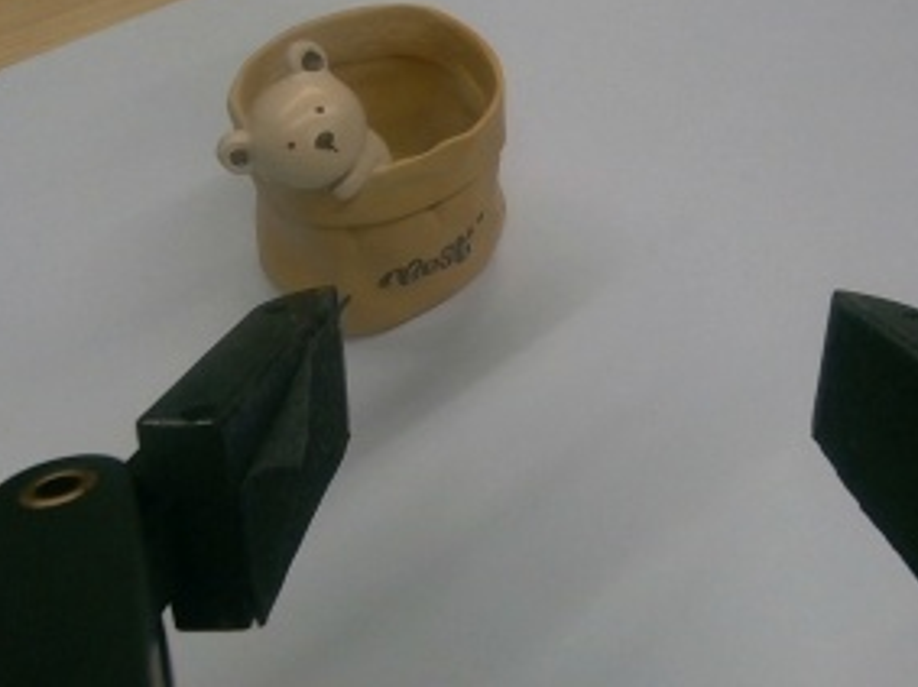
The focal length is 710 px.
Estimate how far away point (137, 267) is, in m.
0.255
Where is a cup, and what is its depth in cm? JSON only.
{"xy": [387, 215], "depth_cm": 19.7}
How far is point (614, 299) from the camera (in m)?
0.260
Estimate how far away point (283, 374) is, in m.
0.080
